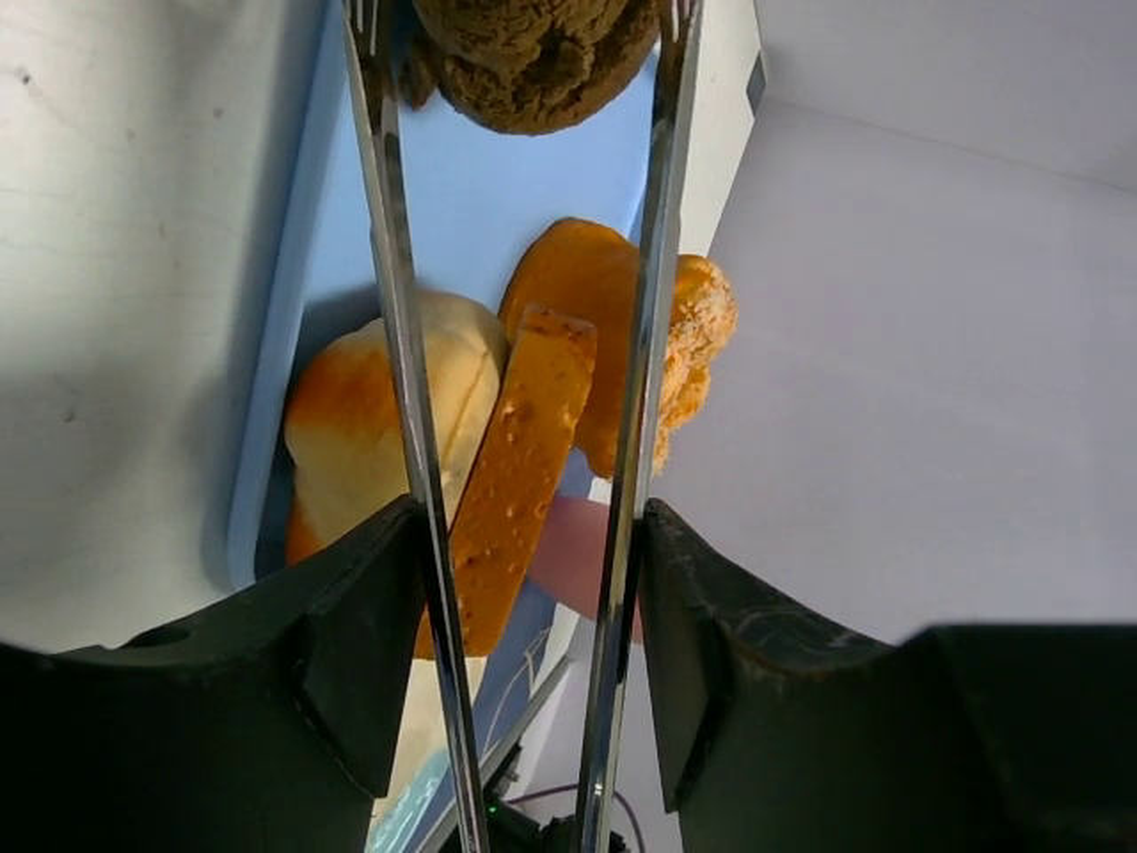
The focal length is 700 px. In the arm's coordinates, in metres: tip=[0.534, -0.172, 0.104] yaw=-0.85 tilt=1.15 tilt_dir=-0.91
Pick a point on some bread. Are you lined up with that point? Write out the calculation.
Bread: at (578, 271)
Spot straight below the gripper: (364, 446)
Error right in the picture ≈ 0.150 m
Error up in the picture ≈ -0.070 m (as if seen from straight overhead; perspective puts the point's pixel above the landing spot)
Picture right, in the arm's axes = (cos(yaw), sin(yaw)) = (cos(-0.85), sin(-0.85)) = (0.660, -0.751)
Picture up, in the arm's axes = (-sin(yaw), cos(yaw)) = (0.751, 0.660)
Move = error right * picture right + error up * picture up = 0.150 * (0.660, -0.751) + (-0.070) * (0.751, 0.660) = (0.046, -0.159) m
Goal = tip + move = (0.534, -0.172) + (0.046, -0.159) = (0.580, -0.331) m
Distance to move = sqrt(0.046^2 + (-0.159)^2) = 0.166 m
Lined up (within 0.02 m)? 0.166 >= 0.02, so no
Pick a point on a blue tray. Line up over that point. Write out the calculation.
Blue tray: at (487, 191)
Spot straight below the gripper: (364, 446)
Error right in the picture ≈ 0.122 m
Error up in the picture ≈ -0.018 m (as if seen from straight overhead; perspective puts the point's pixel above the landing spot)
Picture right, in the arm's axes = (cos(yaw), sin(yaw)) = (cos(-0.85), sin(-0.85)) = (0.660, -0.751)
Picture up, in the arm's axes = (-sin(yaw), cos(yaw)) = (0.751, 0.660)
Move = error right * picture right + error up * picture up = 0.122 * (0.660, -0.751) + (-0.018) * (0.751, 0.660) = (0.067, -0.104) m
Goal = tip + move = (0.534, -0.172) + (0.067, -0.104) = (0.601, -0.276) m
Distance to move = sqrt(0.067^2 + (-0.104)^2) = 0.124 m
Lined up to begin with (within 0.02 m)? 0.124 >= 0.02, so no
